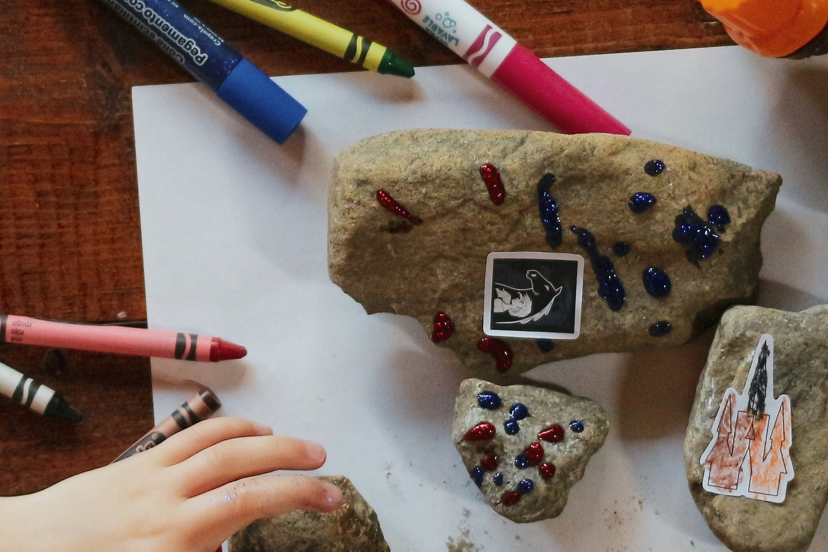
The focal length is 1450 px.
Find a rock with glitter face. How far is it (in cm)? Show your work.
Position in the image: (568, 215)
Endpoints: (334, 223), (756, 245)
Span in the image = sqrt((756 - 334)^2 + (245 - 223)^2) = 423 px
Real span: about 12.6 cm
Distance = focal length * real span / span in the image = 1450 * 12.6 / 423 = 43.2 cm
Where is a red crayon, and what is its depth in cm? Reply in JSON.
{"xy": [97, 336], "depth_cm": 45.1}
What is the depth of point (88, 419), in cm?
46.2
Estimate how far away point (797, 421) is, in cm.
42.9
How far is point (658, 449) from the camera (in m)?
0.46
